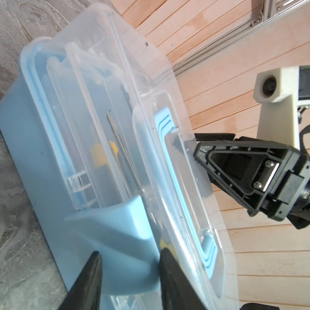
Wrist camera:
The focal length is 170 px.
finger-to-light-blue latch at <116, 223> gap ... 20 millimeters
